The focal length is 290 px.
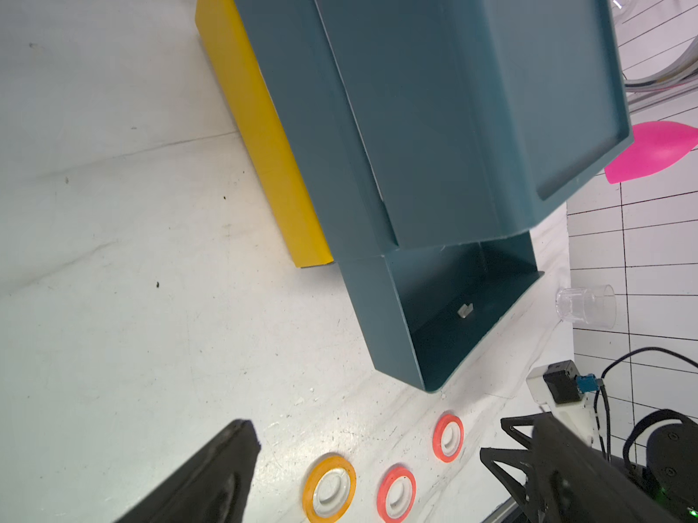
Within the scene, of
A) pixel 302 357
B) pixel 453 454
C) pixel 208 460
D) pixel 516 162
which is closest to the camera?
pixel 208 460

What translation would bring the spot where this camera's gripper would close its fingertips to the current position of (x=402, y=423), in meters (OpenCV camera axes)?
(0.057, 0.136, 0.259)

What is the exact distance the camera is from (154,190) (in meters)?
0.235

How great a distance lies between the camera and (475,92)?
0.343ft

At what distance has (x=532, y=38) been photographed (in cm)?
11.4

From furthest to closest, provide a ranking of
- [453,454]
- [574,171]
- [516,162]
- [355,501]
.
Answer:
[453,454]
[355,501]
[574,171]
[516,162]

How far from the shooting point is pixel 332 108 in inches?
6.23

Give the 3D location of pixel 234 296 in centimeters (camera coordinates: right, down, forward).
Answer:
(-9.4, 2.7, 26.0)

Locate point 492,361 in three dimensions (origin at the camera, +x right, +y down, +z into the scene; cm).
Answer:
(24.2, 15.6, 46.7)

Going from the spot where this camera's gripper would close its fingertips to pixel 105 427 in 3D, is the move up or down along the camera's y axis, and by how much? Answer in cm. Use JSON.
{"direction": "down", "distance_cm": 5.2}

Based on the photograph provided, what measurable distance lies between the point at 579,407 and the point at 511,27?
1.010ft

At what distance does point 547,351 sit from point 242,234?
640 millimetres

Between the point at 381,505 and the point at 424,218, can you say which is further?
the point at 381,505

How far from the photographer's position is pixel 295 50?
165mm

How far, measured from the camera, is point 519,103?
4.12 inches

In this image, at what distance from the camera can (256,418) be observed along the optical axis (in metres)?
0.264

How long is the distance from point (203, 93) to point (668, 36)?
71.4cm

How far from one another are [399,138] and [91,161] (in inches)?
8.32

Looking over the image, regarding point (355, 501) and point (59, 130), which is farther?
point (355, 501)

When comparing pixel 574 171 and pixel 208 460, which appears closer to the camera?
pixel 208 460

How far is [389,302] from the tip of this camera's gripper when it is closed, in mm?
97

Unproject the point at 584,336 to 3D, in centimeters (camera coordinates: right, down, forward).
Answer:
(57.2, 17.1, 65.1)

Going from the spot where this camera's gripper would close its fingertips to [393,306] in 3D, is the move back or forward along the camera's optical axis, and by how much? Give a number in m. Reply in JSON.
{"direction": "forward", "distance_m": 0.091}

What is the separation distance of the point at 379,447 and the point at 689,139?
572 millimetres

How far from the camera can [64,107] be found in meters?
0.213

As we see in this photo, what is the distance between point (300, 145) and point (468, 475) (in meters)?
0.481

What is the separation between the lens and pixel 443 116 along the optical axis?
0.383 feet
